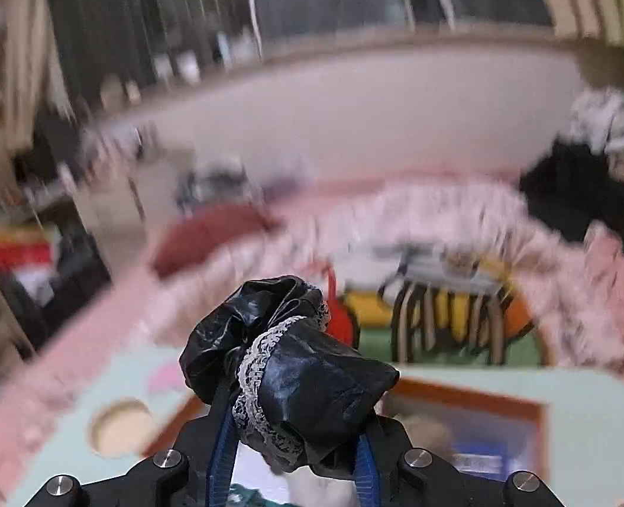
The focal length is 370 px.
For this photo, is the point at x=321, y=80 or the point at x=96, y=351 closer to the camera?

The point at x=96, y=351.

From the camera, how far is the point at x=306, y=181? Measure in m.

1.47 m.

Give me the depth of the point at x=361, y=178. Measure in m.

1.43 m.

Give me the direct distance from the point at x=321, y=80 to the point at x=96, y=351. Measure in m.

1.19 m.

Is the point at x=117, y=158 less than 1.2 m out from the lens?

No.

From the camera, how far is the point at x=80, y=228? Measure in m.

1.56 m.

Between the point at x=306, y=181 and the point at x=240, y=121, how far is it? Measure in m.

0.39 m.

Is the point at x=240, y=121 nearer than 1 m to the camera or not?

No.

